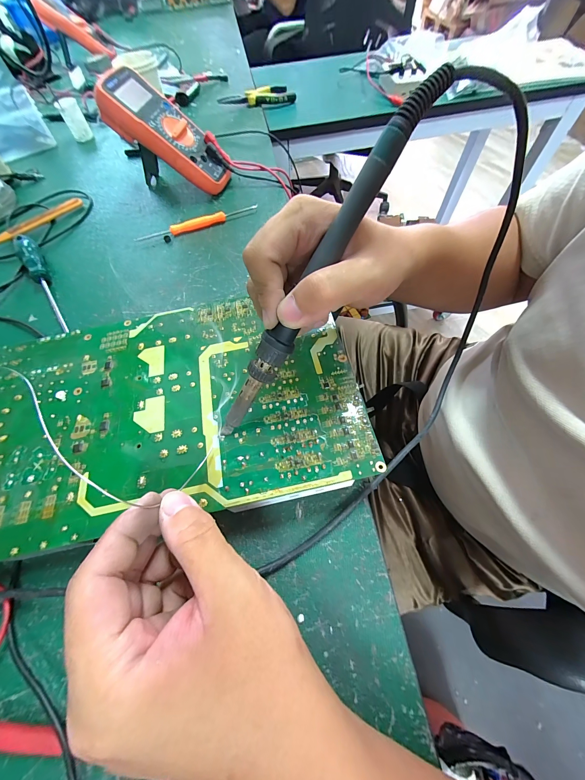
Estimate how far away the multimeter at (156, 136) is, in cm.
39.8
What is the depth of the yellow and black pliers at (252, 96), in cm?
56.9
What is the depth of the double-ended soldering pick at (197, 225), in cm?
39.4
